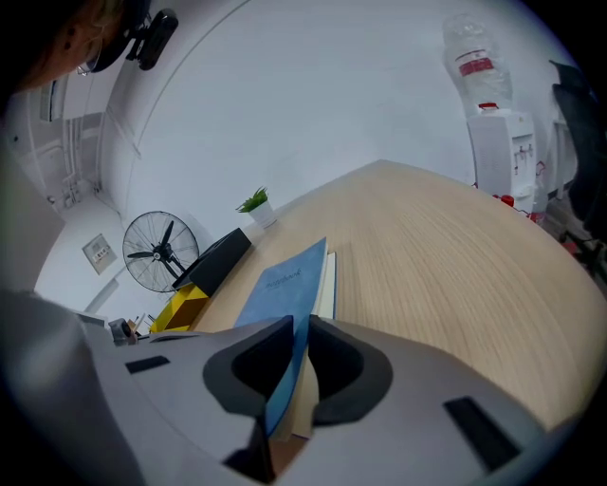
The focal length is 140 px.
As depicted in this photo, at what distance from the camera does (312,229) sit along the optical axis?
33.8 centimetres

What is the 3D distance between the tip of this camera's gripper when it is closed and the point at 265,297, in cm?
9.7

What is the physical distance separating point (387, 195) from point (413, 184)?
65 millimetres

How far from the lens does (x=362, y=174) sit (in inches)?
21.09

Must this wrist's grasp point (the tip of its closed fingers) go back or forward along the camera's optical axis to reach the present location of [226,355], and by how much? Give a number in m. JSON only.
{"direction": "back", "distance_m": 0.054}

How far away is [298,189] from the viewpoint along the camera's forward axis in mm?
815

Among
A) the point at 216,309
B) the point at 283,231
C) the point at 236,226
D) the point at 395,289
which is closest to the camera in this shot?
the point at 395,289

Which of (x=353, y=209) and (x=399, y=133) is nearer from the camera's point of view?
(x=353, y=209)

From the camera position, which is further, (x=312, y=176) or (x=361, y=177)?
(x=312, y=176)

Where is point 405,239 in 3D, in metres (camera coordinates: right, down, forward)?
(0.131, -0.008, 0.160)

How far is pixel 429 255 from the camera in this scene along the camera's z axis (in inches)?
4.84

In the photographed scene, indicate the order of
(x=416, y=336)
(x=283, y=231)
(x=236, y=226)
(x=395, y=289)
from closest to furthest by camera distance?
(x=416, y=336)
(x=395, y=289)
(x=283, y=231)
(x=236, y=226)

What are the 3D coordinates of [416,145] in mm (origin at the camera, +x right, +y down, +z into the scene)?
(589, -516, 533)

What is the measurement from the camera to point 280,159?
732 millimetres

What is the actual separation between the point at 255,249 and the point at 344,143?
2.183 feet

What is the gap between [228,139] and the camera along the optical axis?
69.4 cm

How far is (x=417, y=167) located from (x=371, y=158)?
388 millimetres

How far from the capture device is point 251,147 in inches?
28.00

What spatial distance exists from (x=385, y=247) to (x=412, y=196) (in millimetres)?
145

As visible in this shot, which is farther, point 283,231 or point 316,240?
point 283,231

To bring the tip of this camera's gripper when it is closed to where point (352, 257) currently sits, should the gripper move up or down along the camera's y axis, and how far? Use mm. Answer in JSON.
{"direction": "up", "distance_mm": 37}

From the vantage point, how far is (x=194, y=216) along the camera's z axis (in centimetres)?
109.8

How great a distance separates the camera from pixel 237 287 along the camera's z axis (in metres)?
0.298

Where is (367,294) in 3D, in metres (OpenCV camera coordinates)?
(0.065, 0.049, 0.133)

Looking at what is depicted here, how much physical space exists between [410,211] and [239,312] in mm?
325

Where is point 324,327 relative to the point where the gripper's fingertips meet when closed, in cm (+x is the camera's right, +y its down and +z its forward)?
(2.1, 0.0, -2.1)

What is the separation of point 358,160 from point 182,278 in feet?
3.093
